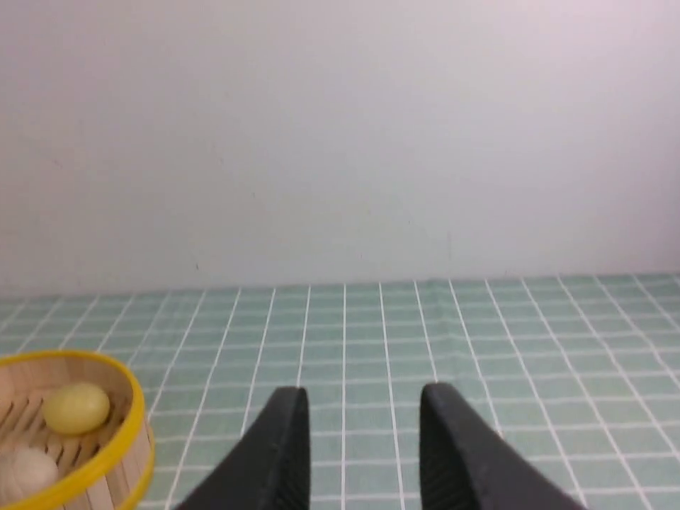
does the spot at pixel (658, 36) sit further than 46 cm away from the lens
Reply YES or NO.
YES
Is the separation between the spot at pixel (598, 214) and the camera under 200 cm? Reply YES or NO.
YES
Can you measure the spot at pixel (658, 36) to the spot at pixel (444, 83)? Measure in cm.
23.8 cm
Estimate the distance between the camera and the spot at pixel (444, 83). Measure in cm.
74.6 cm
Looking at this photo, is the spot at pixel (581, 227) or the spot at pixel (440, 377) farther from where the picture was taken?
the spot at pixel (581, 227)
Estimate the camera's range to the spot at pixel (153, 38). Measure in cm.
72.7 cm
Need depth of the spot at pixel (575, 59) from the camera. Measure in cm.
73.3 cm
